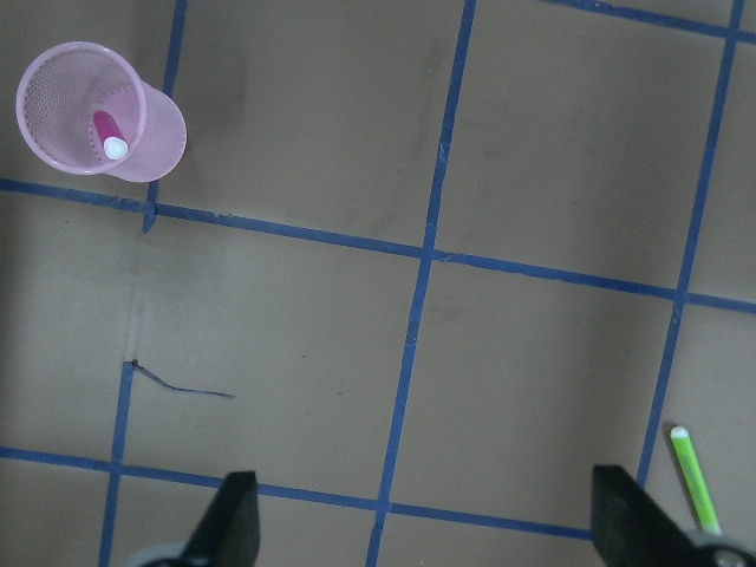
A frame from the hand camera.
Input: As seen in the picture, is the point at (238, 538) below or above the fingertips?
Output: Below.
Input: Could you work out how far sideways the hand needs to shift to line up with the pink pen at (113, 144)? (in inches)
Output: 7.5 in to the left.
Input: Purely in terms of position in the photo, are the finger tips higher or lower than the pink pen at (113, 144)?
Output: Lower.
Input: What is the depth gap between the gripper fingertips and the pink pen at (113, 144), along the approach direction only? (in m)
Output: 0.220 m.
